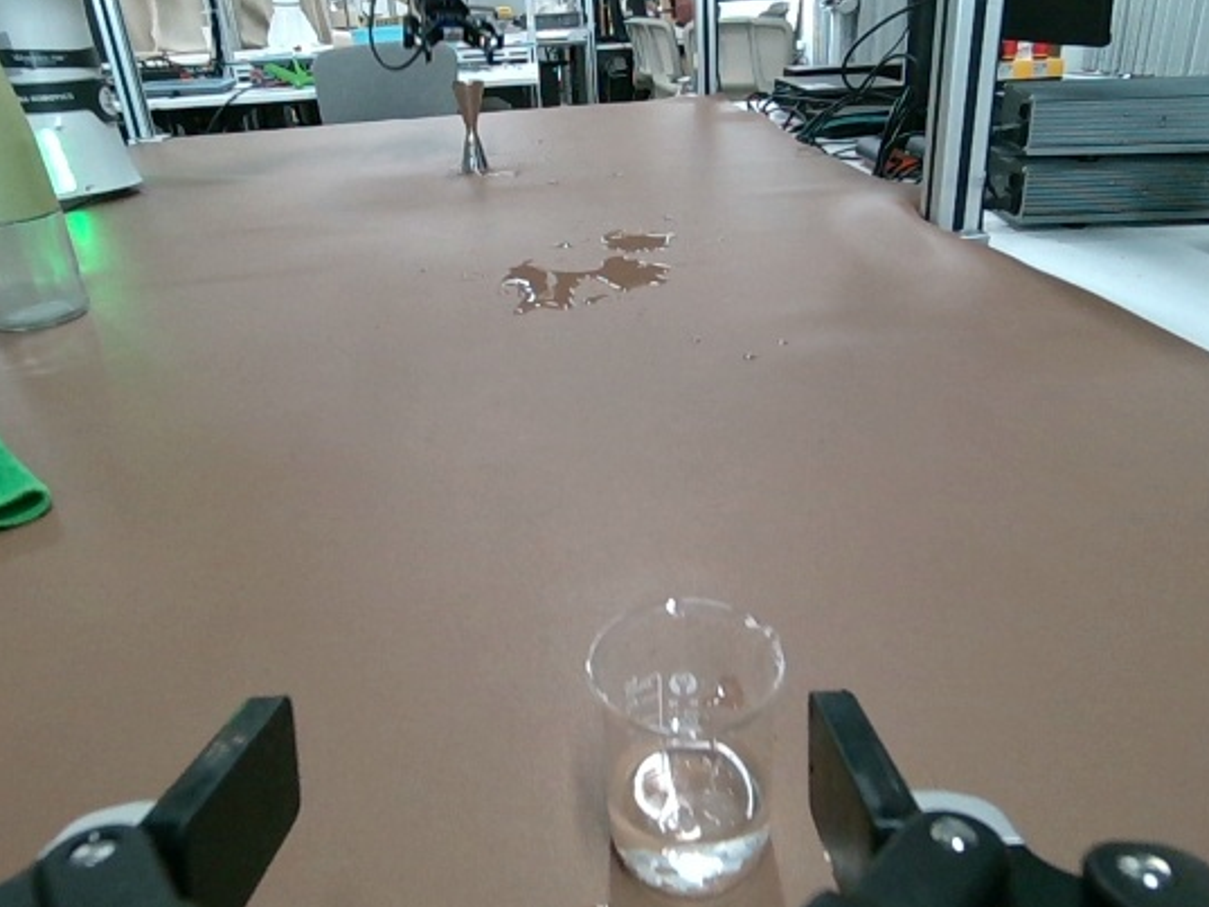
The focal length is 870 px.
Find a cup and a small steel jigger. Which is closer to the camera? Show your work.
Cup: at (681, 815), depth ≈ 23.6 cm
Small steel jigger: at (469, 91), depth ≈ 114.2 cm
Comparison: 23.6 < 114.2
Closer to the camera: cup
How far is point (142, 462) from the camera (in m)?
0.465
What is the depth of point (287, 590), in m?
0.356
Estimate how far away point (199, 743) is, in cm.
28.3
